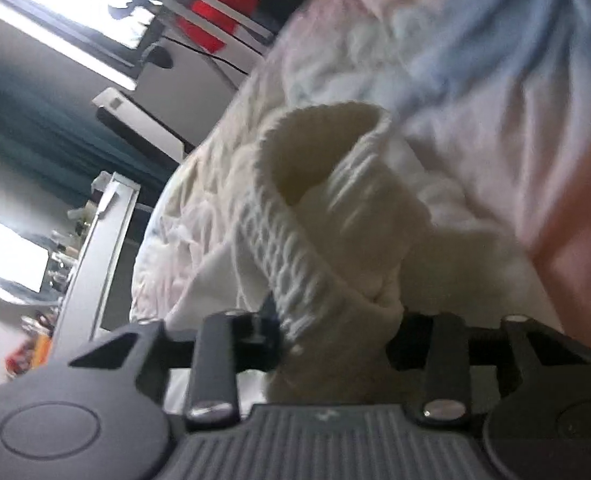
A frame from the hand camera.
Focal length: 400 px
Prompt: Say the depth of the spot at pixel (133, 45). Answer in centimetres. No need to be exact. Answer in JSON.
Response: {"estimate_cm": 163}

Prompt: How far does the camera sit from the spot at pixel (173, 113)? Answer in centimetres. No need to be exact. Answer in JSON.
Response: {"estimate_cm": 180}

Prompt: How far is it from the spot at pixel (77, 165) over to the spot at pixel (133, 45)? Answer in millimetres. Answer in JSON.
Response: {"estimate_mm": 684}

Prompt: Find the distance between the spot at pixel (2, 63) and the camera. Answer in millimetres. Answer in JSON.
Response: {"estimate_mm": 1447}

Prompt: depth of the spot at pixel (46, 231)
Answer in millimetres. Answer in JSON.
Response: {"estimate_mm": 1785}

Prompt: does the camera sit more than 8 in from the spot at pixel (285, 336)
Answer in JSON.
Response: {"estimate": false}

